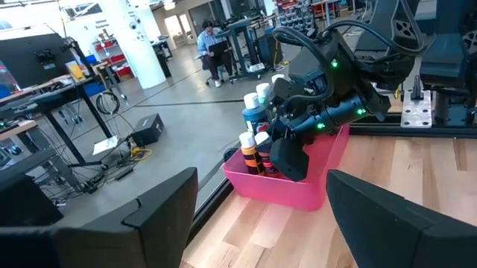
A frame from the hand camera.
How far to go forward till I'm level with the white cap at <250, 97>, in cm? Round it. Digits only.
37

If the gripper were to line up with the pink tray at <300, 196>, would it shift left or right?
right

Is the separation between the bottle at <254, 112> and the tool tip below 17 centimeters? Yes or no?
No

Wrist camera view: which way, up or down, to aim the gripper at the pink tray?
down

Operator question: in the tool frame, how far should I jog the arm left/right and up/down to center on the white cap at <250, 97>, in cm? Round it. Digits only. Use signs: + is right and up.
1, -3

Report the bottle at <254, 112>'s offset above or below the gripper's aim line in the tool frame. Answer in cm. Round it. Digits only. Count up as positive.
-6

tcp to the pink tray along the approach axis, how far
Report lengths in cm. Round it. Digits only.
23

